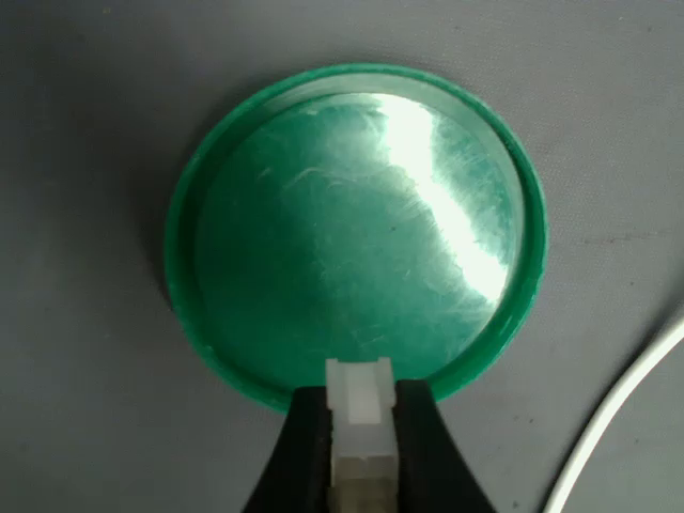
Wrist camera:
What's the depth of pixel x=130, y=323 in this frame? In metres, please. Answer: ~0.120 m.
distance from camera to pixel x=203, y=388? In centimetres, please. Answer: ~12.1 cm.
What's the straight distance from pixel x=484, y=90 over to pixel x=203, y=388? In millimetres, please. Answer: ~256 mm.
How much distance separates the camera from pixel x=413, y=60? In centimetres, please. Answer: ~14.6 cm.
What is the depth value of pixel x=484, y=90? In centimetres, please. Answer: ~14.9 cm.
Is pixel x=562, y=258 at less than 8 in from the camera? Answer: Yes.
